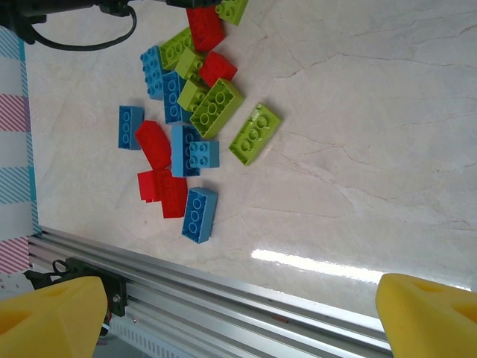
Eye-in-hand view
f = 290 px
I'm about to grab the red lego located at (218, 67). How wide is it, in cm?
3.4 cm
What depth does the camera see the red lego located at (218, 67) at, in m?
0.329 m
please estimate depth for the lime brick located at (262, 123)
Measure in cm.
31.5 cm
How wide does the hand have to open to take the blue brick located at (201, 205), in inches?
1.5 in
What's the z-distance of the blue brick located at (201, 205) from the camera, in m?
0.357 m
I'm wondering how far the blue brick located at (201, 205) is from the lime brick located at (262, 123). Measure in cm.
12.3 cm
